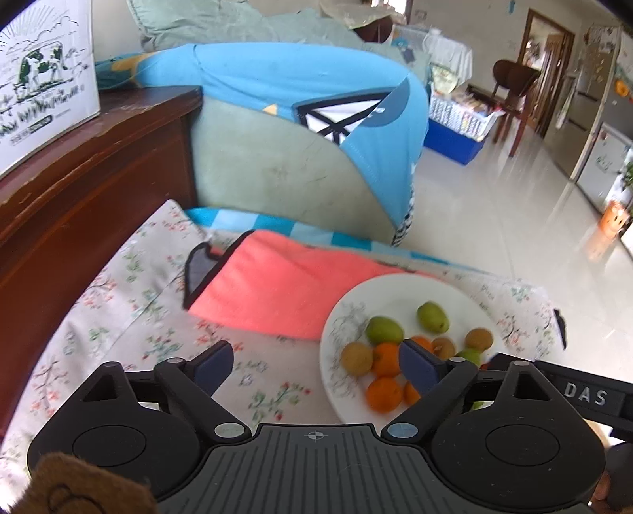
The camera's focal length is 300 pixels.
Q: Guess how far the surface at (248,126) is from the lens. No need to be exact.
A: Close to 14 inches.
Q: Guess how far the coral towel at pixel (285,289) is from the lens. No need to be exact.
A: Close to 11 inches.
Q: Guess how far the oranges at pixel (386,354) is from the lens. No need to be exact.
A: Close to 9 inches.
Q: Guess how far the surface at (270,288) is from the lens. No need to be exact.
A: Close to 11 inches.
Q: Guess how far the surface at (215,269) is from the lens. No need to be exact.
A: Close to 11 inches.
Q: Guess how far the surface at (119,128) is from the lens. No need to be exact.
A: Close to 9 inches.
